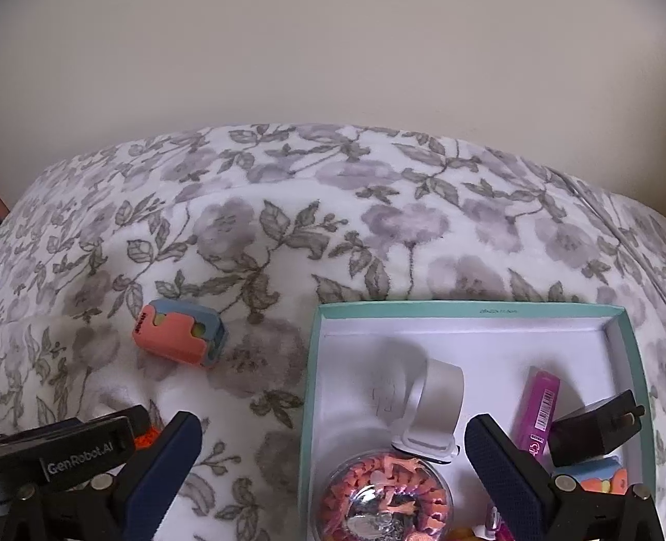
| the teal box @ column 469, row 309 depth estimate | 7.1 inches |
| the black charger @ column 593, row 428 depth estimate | 4.2 inches |
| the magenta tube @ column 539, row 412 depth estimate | 5.8 inches |
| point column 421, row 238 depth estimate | 9.7 inches |
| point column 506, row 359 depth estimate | 7.1 inches |
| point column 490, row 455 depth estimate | 3.0 inches |
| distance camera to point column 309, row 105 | 14.5 inches |
